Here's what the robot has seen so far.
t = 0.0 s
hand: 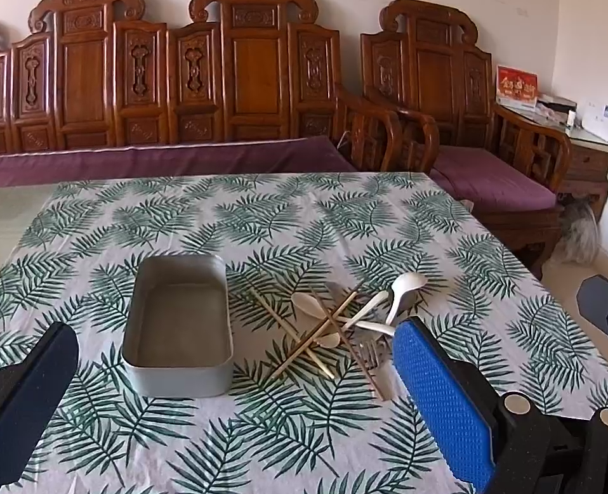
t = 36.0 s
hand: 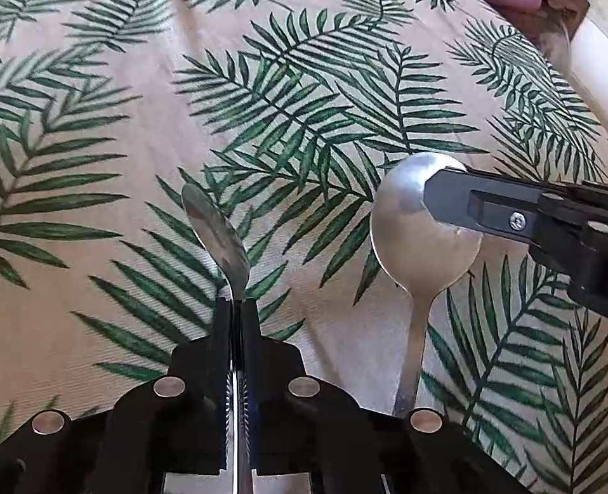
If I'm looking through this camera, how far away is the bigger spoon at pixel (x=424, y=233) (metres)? 0.141m
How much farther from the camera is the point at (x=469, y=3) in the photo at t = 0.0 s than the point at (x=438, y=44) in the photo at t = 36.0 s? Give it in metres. 1.229m
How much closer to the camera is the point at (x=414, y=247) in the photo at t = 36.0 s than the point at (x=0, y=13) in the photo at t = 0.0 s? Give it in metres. 0.927m
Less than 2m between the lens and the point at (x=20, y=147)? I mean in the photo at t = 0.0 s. Yes
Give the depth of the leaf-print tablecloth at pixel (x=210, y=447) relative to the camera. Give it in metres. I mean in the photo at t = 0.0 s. 0.351m
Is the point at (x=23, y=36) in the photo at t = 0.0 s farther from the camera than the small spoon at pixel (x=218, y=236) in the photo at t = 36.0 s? Yes
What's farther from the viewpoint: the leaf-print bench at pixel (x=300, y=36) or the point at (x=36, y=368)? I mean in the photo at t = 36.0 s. The leaf-print bench at pixel (x=300, y=36)
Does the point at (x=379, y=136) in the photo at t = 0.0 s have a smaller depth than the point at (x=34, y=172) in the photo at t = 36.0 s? No
